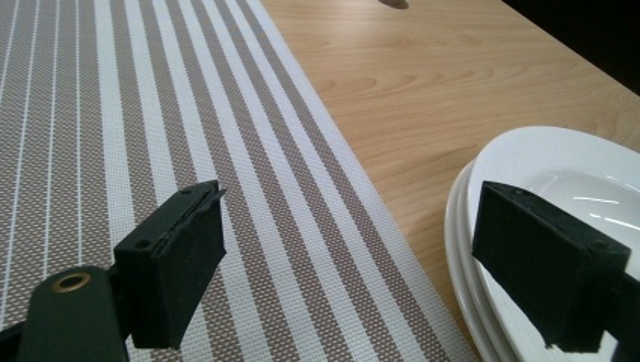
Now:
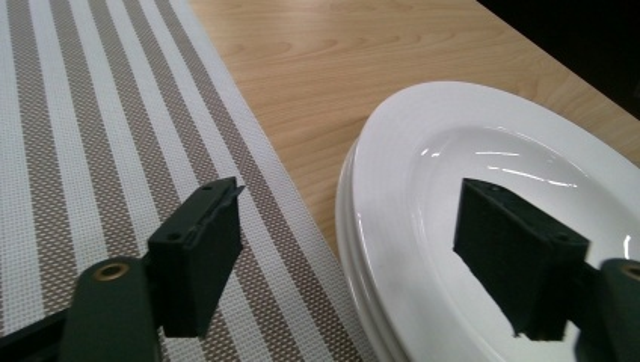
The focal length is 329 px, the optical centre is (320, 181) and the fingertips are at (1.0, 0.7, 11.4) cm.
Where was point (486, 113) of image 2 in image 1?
[579, 159]
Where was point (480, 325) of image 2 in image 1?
out of view
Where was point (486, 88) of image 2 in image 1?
[575, 132]
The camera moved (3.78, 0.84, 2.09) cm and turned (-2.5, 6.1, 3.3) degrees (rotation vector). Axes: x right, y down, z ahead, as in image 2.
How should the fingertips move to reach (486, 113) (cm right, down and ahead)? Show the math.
In image 1: (579, 159)
Lens distortion: small
Without the rotation = (579, 159) rotated by (2.5, -6.1, -3.3) degrees = (526, 134)
Parallax in x = 526 - 486 = 40 px
Pixels from centre = 526 - 320 = 206 px
Depth = (focal length * move right - pixels from centre * move ahead) / parallax = (329 * 3.78 - 206 * 2.09) / 40 = (1243.62 - 430.54) / 40 = 813.08 / 40 = 20.3 cm
Right of the camera = (x - centre x) * depth / focal length = (486 - 320) * 20.3 / 329 = 10.2 cm
Down from the camera = (y - centre y) * depth / focal length = (113 - 181) * 20.3 / 329 = -4.2 cm
Offset = (right, down, depth) - fingertips = (10.2, -4.2, 20.3) - (1.0, 0.7, 11.4) = (9.2, -4.9, 8.9) cm
Between the fingers? no
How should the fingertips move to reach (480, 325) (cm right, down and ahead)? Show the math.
In image 1: out of view, so can't triangulate
Depth ~ 15.6 cm
Right of the camera = (x - centre x) * depth / focal length = (480 - 320) * 15.6 / 329 = 7.6 cm
Down from the camera = (y - centre y) * depth / focal length = (325 - 181) * 15.6 / 329 = 6.8 cm
Offset = (right, down, depth) - fingertips = (7.6, 6.8, 15.6) - (1.0, 0.7, 11.4) = (6.6, 6.1, 4.2) cm
Between the fingers? no
